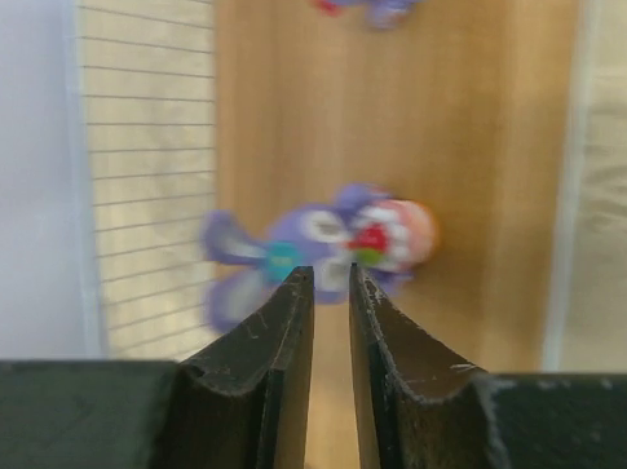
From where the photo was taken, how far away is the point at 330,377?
246 millimetres

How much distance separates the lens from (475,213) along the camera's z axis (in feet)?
0.592

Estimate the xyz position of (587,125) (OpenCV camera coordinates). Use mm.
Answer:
(89, -35, 160)

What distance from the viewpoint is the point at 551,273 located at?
16.8 centimetres

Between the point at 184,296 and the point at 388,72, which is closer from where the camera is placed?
the point at 388,72

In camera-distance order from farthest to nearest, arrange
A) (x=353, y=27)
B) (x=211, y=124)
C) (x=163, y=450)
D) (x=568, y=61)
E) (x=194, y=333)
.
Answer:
(x=194, y=333)
(x=211, y=124)
(x=353, y=27)
(x=568, y=61)
(x=163, y=450)

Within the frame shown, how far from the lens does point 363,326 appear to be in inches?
3.86

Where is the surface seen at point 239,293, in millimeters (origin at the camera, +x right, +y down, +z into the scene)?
(-22, 18, 156)

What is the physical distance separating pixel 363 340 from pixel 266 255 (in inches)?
3.15

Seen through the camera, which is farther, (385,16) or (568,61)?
(385,16)

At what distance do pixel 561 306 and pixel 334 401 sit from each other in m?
0.118

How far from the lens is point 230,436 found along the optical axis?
0.162ft

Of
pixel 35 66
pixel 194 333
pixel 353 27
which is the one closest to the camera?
pixel 353 27

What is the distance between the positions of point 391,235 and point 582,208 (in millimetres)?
64

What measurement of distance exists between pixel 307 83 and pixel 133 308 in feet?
0.863

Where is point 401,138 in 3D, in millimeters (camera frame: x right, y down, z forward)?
(34, -37, 197)

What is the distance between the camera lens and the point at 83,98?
1.416 ft

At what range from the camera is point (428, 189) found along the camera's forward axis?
0.630 feet

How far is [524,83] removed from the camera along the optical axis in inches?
6.38

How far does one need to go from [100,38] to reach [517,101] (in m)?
0.342

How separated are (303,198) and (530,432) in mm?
213

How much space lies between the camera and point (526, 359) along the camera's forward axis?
0.176m

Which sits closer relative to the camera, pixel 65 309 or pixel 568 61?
pixel 568 61
